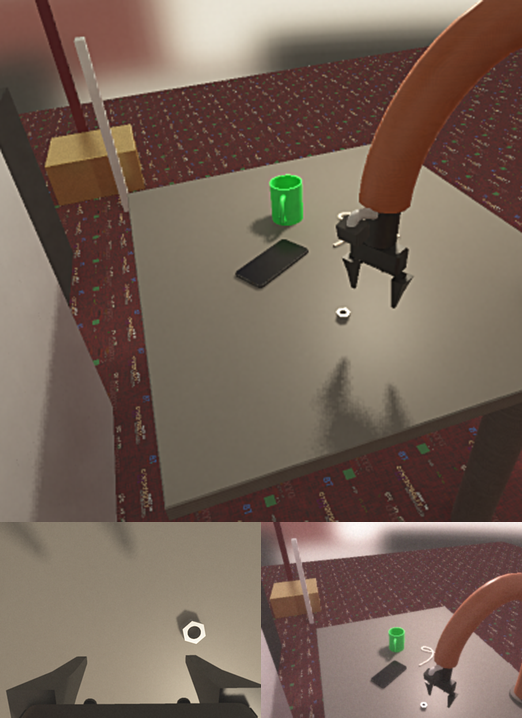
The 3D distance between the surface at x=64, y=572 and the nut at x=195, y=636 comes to 135 mm.
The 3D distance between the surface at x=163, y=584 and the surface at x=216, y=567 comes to 50 mm.
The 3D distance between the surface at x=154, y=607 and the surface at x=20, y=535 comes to 136 mm.
